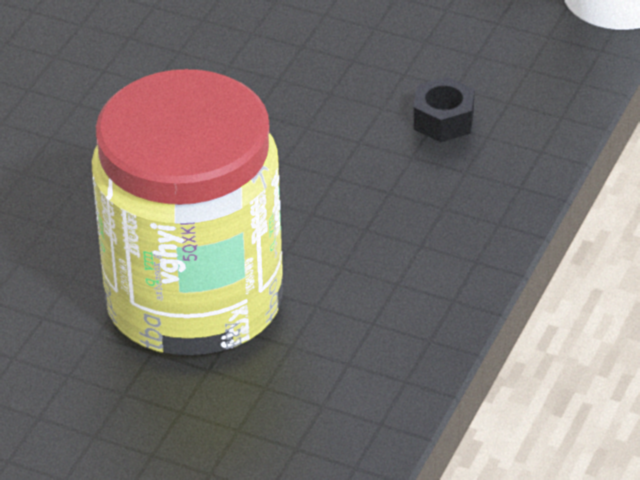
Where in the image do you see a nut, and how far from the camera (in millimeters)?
[443,119], 1223 millimeters

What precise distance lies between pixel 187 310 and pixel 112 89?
182 millimetres

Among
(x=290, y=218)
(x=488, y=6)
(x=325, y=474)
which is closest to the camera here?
(x=325, y=474)

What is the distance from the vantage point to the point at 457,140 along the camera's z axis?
123.3 cm

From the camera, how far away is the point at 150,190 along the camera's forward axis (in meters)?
1.076

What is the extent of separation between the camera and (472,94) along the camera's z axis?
1.235 metres

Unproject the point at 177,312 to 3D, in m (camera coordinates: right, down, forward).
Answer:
(-0.057, 0.029, 1.115)

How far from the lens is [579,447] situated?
222.2cm

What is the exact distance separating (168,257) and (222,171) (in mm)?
45

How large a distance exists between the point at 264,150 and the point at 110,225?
6.8cm

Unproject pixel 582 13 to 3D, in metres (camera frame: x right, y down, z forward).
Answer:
(0.121, -0.105, 1.291)

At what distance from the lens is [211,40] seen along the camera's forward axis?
50.68 inches

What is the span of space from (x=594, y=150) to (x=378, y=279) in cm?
12.5

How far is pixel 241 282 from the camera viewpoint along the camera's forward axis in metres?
1.113

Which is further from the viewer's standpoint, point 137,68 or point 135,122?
point 137,68

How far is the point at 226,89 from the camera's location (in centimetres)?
110.8

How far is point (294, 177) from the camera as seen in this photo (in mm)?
1217

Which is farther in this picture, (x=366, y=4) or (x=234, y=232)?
(x=366, y=4)
